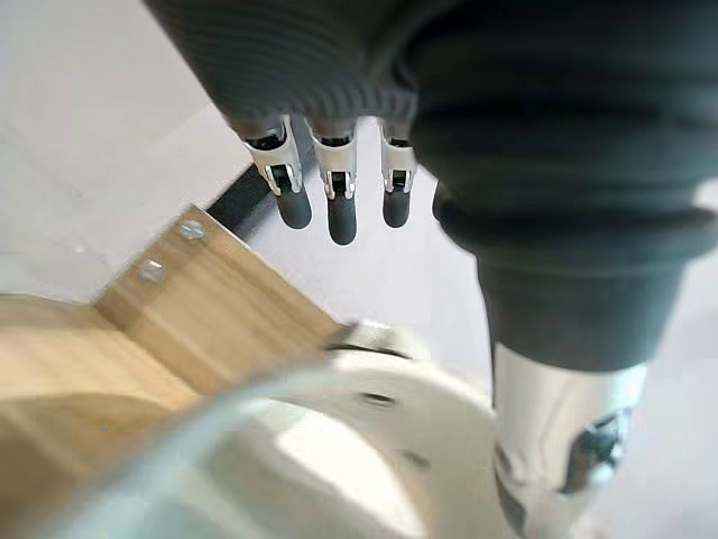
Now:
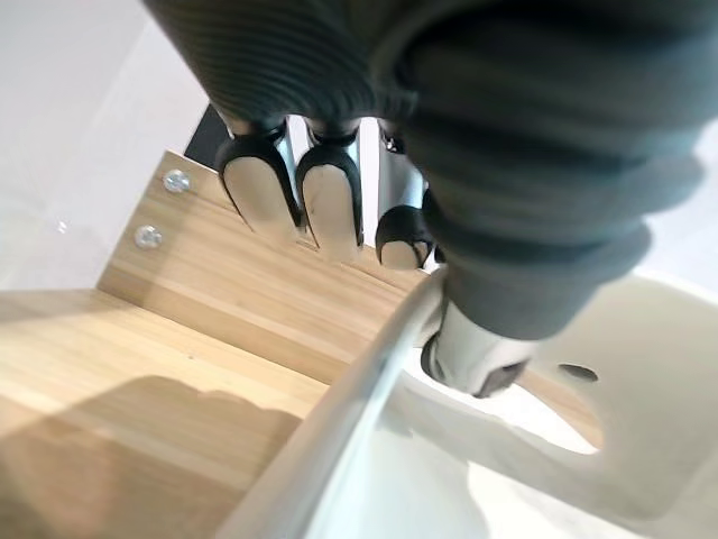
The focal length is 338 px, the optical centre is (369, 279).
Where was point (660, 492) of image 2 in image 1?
out of view
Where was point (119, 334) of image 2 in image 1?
[92, 354]
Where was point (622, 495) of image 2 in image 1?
out of view
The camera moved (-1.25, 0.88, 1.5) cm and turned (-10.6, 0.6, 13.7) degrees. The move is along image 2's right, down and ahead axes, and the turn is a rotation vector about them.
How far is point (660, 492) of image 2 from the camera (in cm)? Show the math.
Same point in image 1: out of view, so can't triangulate
Estimated depth ≈ 15.7 cm
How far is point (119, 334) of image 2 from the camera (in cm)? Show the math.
Same point in image 1: (92, 354)
Lens distortion: small
Corrected for the turn = (92, 354) rotated by (10.6, -0.6, -13.7) degrees = (115, 352)
Disparity in y = 352 - 334 = 18 px
Pixels from centre = 352 - 279 = 73 px
Depth = (focal length × move down - pixels from centre × move ahead) / disparity = (338 × 0.88 - 73 × 1.5) / 18 = (297.44 - 109.5) / 18 = 187.94 / 18 = 10.4 cm
